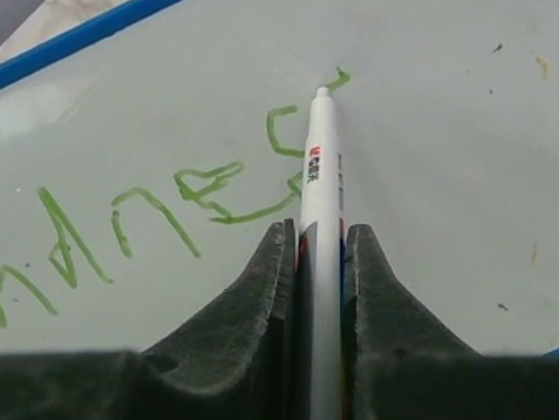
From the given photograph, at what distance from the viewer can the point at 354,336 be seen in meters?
0.09

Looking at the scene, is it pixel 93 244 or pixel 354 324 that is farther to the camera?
pixel 93 244

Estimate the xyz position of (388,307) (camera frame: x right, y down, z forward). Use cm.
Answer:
(1.6, 1.4, 9.7)

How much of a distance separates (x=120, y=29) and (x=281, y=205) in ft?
0.24

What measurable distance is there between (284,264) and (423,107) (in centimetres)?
9.7

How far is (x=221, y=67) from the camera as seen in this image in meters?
0.19

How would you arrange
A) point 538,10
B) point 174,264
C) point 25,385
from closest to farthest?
point 25,385
point 538,10
point 174,264

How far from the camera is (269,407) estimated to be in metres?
0.08

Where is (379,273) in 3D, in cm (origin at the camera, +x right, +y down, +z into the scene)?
(1.7, 1.1, 11.3)

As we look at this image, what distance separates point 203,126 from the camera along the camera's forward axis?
0.650ft

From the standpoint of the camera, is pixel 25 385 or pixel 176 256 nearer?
pixel 25 385

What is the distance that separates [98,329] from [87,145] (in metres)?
0.07

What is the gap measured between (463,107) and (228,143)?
74mm

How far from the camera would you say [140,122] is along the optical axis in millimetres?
196

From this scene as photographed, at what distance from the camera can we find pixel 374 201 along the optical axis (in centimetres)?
21.4

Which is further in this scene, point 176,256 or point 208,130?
point 176,256

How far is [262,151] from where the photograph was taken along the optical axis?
0.20m

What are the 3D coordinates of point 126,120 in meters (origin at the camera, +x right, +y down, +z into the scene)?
(-0.044, -0.027, 0.196)

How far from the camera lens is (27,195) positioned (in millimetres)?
208

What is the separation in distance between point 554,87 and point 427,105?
4.2 cm

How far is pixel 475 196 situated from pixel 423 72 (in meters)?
0.05

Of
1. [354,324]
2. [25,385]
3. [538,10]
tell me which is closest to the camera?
[25,385]

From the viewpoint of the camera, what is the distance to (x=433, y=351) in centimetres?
8.0
